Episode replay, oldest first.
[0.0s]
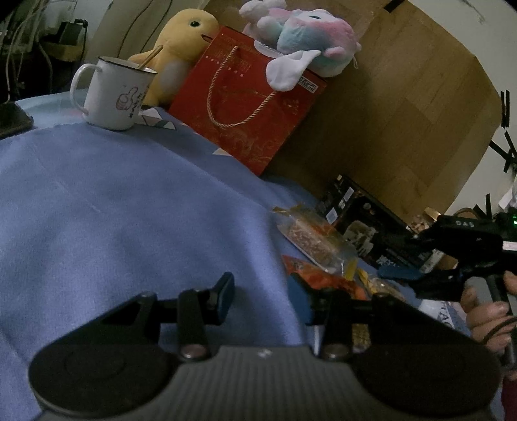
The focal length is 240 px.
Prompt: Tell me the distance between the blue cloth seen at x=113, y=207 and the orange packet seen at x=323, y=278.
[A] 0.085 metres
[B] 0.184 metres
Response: B

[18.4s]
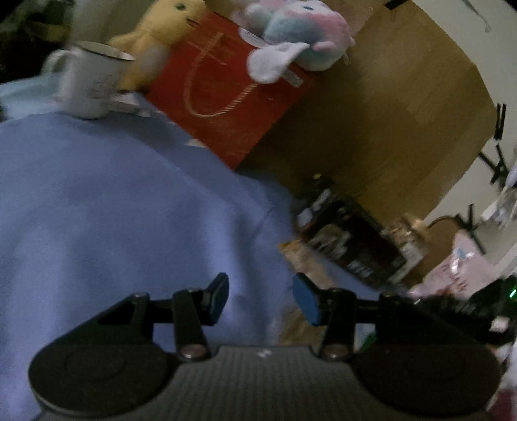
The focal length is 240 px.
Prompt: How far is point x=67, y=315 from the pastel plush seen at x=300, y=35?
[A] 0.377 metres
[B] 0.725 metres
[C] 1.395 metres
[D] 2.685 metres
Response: A

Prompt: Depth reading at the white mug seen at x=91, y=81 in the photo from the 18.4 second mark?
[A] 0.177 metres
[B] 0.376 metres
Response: A

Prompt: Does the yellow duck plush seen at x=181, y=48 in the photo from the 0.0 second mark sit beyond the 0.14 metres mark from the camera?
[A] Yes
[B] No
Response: A

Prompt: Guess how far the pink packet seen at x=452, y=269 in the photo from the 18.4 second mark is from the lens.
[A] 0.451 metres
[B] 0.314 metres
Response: A

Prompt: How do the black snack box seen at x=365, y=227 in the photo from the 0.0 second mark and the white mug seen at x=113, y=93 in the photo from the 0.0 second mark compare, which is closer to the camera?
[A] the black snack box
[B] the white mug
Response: B

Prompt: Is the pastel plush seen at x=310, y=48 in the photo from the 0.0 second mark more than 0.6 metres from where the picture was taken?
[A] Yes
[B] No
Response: B

